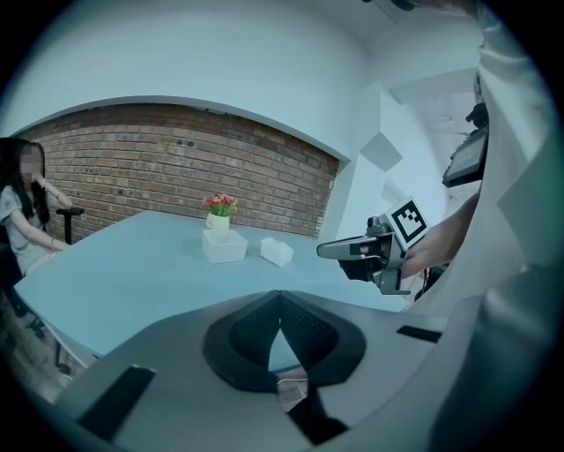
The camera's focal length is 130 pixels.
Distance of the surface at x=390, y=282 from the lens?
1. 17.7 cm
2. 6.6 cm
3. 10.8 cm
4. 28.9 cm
1.
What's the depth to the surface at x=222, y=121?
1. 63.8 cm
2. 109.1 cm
1.
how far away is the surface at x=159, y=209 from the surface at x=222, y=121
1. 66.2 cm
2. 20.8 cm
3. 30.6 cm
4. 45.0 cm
1.
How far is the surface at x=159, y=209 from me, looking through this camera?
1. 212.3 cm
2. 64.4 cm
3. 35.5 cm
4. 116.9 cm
2.
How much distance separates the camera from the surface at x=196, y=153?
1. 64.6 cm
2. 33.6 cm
1.
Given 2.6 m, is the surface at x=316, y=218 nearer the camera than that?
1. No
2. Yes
2.
